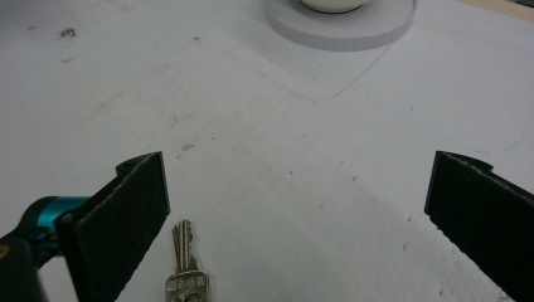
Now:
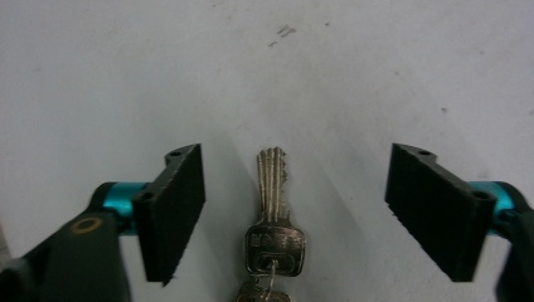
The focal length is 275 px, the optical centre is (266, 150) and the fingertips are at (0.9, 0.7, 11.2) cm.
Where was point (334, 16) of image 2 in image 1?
[216, 133]
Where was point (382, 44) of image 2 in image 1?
[247, 143]
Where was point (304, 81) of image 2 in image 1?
[201, 174]
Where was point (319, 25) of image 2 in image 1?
[208, 140]
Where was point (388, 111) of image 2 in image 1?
[257, 181]
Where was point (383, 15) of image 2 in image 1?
[246, 127]
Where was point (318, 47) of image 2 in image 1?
[208, 152]
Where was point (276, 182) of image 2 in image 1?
[184, 242]
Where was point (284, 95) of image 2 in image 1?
[188, 185]
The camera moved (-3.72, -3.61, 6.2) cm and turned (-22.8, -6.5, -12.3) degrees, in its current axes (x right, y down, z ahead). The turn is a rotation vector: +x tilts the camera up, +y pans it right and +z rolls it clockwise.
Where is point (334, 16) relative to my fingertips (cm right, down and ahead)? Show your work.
In image 1: (216, 133)
Lens distortion: small
With the camera's turn undone = (216, 133) rotated by (22.8, 6.5, 12.3) degrees = (262, 7)
Shift in x = 262 − 334 = -72 px
Pixels from centre = 262 − 266 = -4 px
Depth = (focal length × move right − pixels from centre × move ahead) / shift = (275 × (-3.72) − (-4) × 6.2) / (-72) = (-1023 − (-24.8)) / (-72) = -998.2 / (-72) = 13.9 cm
Right of the camera = (x − centre x) × depth / focal length = (334 − 266) × 13.9 / 275 = 3.4 cm
Down from the camera = (y − centre y) × depth / focal length = (16 − 150) × 13.9 / 275 = -6.8 cm
Offset = (right, down, depth) − fingertips = (3.4, -6.8, 13.9) − (0.9, 0.7, 11.2) = (2.5, -7.5, 2.7) cm
Between the fingers? no
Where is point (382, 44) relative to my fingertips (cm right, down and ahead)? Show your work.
In image 1: (247, 143)
Lens distortion: small
With the camera's turn undone = (247, 143) rotated by (22.8, 6.5, 12.3) degrees = (293, 26)
Shift in x = 293 − 382 = -89 px
Pixels from centre = 293 − 266 = 27 px
Depth = (focal length × move right − pixels from centre × move ahead) / shift = (275 × (-3.72) − 27 × 6.2) / (-89) = (-1023 − 167.4) / (-89) = -1190.4 / (-89) = 13.4 cm
Right of the camera = (x − centre x) × depth / focal length = (382 − 266) × 13.4 / 275 = 5.7 cm
Down from the camera = (y − centre y) × depth / focal length = (44 − 150) × 13.4 / 275 = -5.2 cm
Offset = (right, down, depth) − fingertips = (5.7, -5.2, 13.4) − (0.9, 0.7, 11.2) = (4.8, -5.9, 2.2) cm
Between the fingers? no
